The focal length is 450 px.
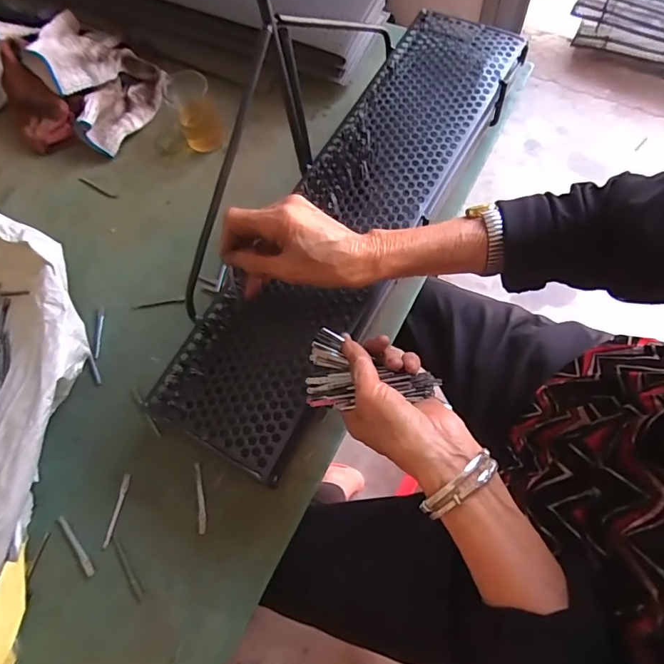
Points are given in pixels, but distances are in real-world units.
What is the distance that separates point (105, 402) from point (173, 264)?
174mm

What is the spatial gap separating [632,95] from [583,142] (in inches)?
9.48

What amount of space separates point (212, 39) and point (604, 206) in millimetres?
604

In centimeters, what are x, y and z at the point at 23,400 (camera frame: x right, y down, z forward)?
(-29.6, 6.6, 45.0)

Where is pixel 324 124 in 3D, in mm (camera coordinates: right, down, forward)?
(-10, -296, 640)

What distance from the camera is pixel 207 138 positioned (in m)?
0.627

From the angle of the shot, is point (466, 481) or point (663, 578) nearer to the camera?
point (663, 578)

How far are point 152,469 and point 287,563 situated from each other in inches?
6.97

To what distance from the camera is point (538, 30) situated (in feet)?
4.958

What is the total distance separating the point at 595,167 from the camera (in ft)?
4.309

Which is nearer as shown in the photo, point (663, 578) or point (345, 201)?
point (663, 578)

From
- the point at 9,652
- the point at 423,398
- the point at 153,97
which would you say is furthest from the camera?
the point at 153,97

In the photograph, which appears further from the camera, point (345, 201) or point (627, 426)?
point (345, 201)

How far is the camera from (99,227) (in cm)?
59.3

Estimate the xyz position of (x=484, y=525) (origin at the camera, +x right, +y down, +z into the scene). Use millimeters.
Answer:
(99, 125, 285)

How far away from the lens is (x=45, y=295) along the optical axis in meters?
0.492

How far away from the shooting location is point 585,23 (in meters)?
1.360

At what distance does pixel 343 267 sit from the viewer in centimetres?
36.9

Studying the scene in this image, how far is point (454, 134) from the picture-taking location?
491 millimetres

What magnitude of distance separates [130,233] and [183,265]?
9.9 centimetres

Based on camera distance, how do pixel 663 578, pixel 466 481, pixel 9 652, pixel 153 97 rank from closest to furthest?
pixel 663 578 → pixel 466 481 → pixel 9 652 → pixel 153 97

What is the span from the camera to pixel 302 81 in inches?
24.16

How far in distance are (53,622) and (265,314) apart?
0.342 metres
